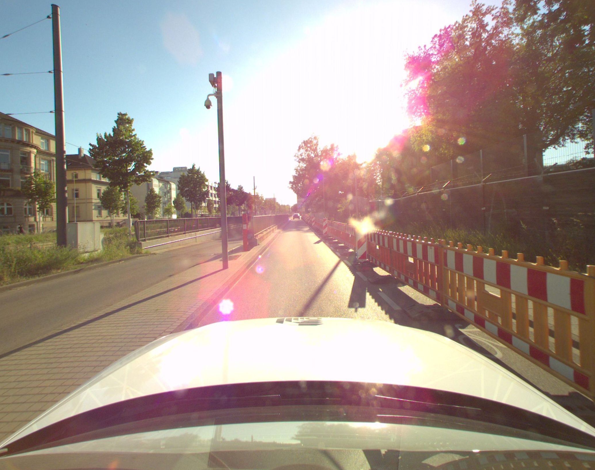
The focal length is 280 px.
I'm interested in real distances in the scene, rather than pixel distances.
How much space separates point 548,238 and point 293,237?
1360 cm

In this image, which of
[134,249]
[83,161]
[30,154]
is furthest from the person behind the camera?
[83,161]

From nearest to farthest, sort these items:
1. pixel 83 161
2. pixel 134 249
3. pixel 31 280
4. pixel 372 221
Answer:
pixel 31 280, pixel 134 249, pixel 372 221, pixel 83 161

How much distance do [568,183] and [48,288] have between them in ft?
40.0

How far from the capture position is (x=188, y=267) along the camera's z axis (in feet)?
27.0

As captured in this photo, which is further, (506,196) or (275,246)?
(275,246)

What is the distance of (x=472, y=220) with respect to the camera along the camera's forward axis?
1017 centimetres

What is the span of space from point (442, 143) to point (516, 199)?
75.9 feet

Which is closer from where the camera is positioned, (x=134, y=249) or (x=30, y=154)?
(x=134, y=249)

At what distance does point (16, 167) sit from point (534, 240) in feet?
189

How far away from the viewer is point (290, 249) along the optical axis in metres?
12.5

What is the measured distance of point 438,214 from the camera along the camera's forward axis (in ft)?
41.4

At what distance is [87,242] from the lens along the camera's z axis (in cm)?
1024

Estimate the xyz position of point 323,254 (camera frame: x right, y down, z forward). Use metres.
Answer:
(1.00, 0.70, 10.94)

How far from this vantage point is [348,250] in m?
11.9

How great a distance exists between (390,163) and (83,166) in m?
61.6

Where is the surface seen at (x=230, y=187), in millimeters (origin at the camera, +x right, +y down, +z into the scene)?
(-8453, -5964, 34743)

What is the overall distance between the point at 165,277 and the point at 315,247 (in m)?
7.31

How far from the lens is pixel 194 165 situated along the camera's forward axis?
24204mm

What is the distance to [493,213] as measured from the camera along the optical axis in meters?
9.19

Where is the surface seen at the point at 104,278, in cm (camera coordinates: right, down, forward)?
(-513, 113, 753)

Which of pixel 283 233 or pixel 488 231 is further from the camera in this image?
pixel 283 233

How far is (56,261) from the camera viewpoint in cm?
826
